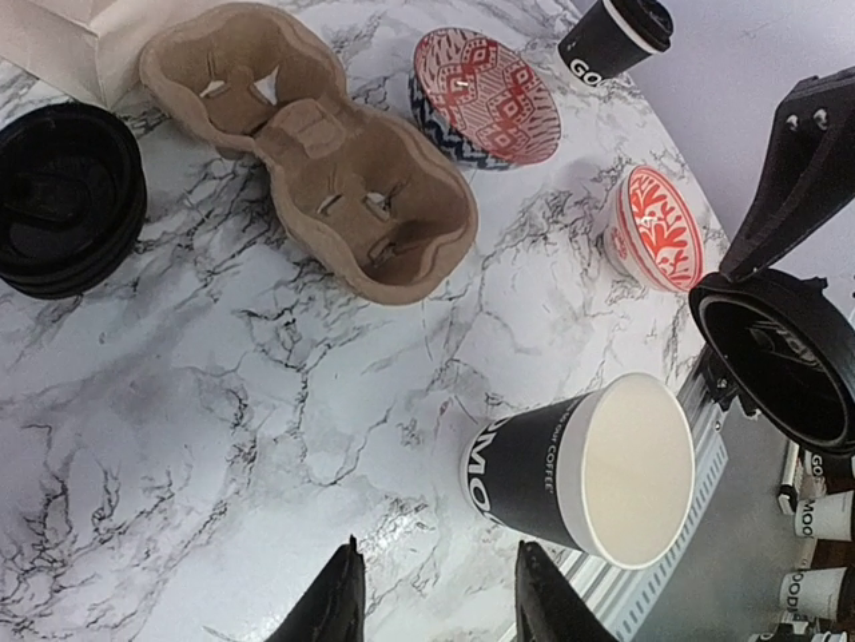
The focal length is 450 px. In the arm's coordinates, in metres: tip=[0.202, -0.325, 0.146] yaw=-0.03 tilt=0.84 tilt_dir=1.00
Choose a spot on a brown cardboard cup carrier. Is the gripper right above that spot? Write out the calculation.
Brown cardboard cup carrier: at (384, 210)
Where the gripper would land: (302, 500)
Error right in the picture ≈ 0.041 m
Error up in the picture ≈ 0.169 m
Picture right, in the arm's axes = (cos(yaw), sin(yaw)) = (cos(-0.03), sin(-0.03)) = (1.000, -0.030)
Picture up, in the arm's axes = (-sin(yaw), cos(yaw)) = (0.030, 1.000)
Move = error right × picture right + error up × picture up = 0.041 × (1.000, -0.030) + 0.169 × (0.030, 1.000) = (0.046, 0.168) m
Target = tip + move = (0.202, -0.325) + (0.046, 0.168) = (0.248, -0.157) m
Length of the move = √(0.046² + 0.168²) = 0.174 m
Lined up (within 0.02 m)? 0.174 ≥ 0.02, so no
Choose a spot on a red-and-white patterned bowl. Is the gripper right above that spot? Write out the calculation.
Red-and-white patterned bowl: at (478, 100)
Where the gripper would land: (302, 500)
Error right in the picture ≈ 0.108 m
Error up in the picture ≈ 0.281 m
Picture right, in the arm's axes = (cos(yaw), sin(yaw)) = (cos(-0.03), sin(-0.03)) = (1.000, -0.030)
Picture up, in the arm's axes = (-sin(yaw), cos(yaw)) = (0.030, 1.000)
Move = error right × picture right + error up × picture up = 0.108 × (1.000, -0.030) + 0.281 × (0.030, 1.000) = (0.116, 0.278) m
Target = tip + move = (0.202, -0.325) + (0.116, 0.278) = (0.318, -0.047) m
Length of the move = √(0.116² + 0.278²) = 0.301 m
Lined up (within 0.02 m)? 0.301 ≥ 0.02, so no
